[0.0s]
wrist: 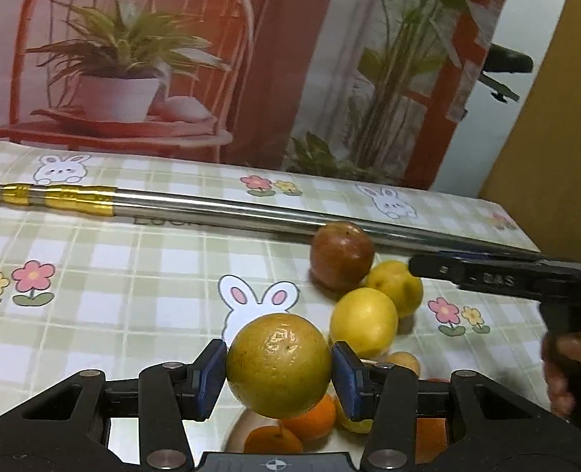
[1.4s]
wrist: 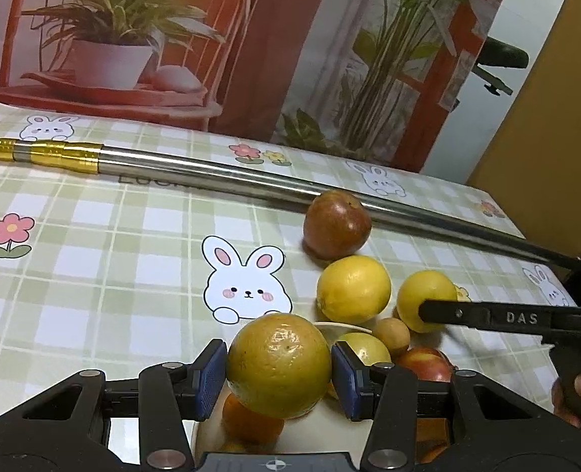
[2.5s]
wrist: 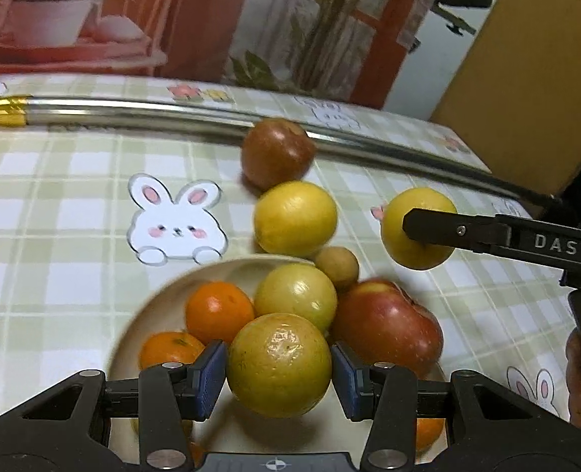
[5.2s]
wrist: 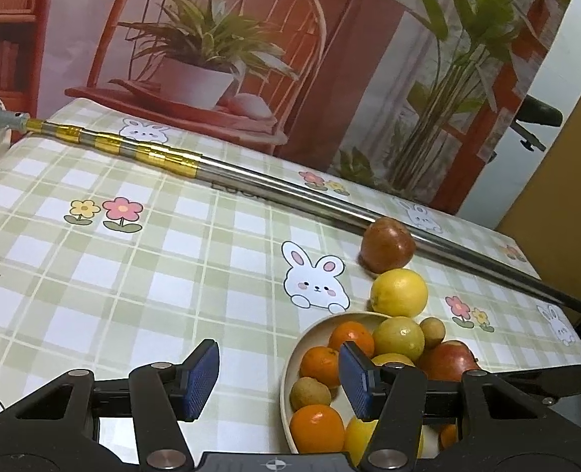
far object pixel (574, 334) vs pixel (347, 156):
pixel (347, 156)
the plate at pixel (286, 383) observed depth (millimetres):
241
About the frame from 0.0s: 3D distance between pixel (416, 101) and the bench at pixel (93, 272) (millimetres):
685
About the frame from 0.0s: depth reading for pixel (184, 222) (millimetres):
378
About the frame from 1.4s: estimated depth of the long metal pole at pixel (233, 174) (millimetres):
370
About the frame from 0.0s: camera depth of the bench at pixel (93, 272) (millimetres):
292
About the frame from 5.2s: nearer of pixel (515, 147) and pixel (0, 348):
pixel (0, 348)
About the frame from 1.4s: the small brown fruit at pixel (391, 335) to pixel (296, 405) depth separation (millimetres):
119
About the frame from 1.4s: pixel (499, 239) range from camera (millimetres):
487
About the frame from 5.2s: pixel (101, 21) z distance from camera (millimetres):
537
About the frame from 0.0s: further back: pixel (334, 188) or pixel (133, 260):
pixel (334, 188)
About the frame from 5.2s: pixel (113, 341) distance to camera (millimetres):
233
